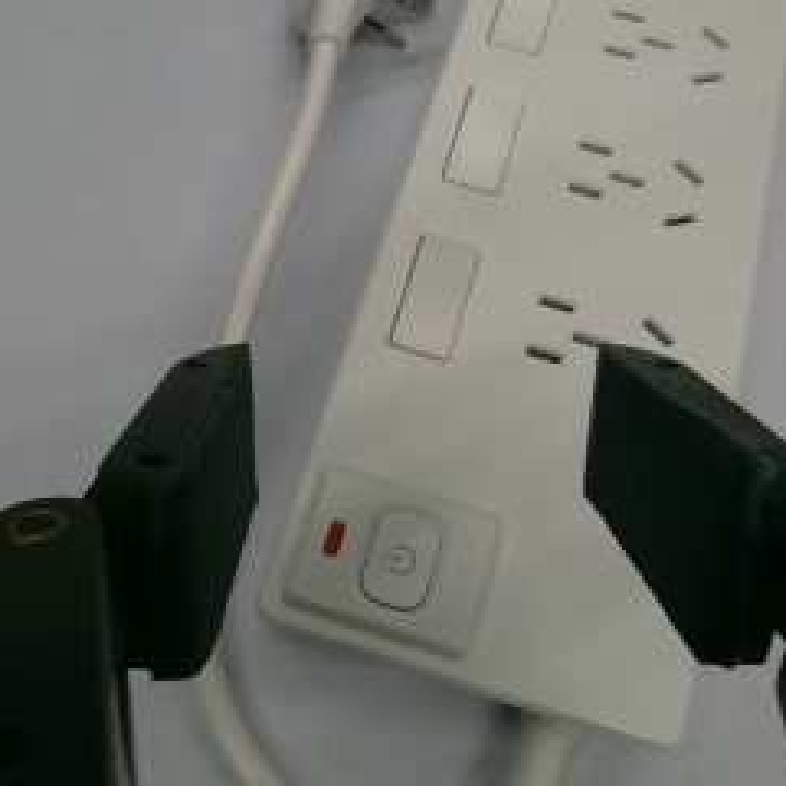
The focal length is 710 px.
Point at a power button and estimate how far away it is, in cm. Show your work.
Location: (388, 561)
Edge pixels: (387, 607), (414, 516)
Apparent size = √((414 − 387)² + (607 − 516)²) = 95 px
Actual size ≈ 1.8 cm
Depth = focal length × actual size / apparent size = 710 × 1.8 / 95 = 13.5 cm
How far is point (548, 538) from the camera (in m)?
0.144
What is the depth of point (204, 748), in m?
0.151
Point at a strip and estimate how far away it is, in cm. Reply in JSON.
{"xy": [597, 194], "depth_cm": 17.0}
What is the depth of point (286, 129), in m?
0.202
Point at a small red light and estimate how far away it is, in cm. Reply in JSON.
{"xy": [335, 535], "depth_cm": 14.0}
